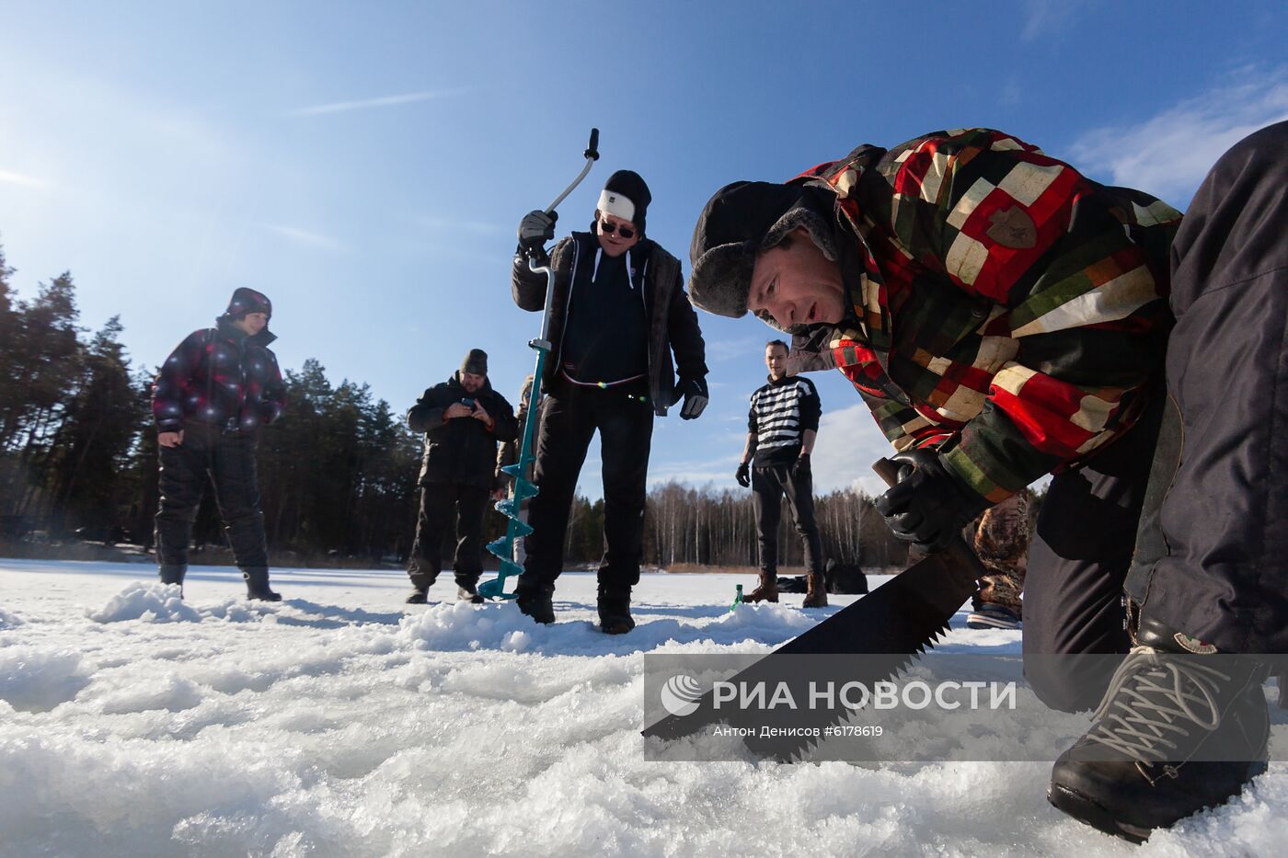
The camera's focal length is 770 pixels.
From the lens, the blue auger spiral at (534, 414) is about 316cm away.
From the lens, the man with sunglasses at (604, 383) is about 290cm away.
From the lens, the point at (992, 209) is about 135cm away.
From the lens, the black trousers at (617, 475) is about 287cm away.
From the lens, the point at (954, 210) is about 138cm away.
From the lens, the point at (1012, 462) is about 134cm away.
The point at (899, 295) lies at roughly 156cm from the camera.
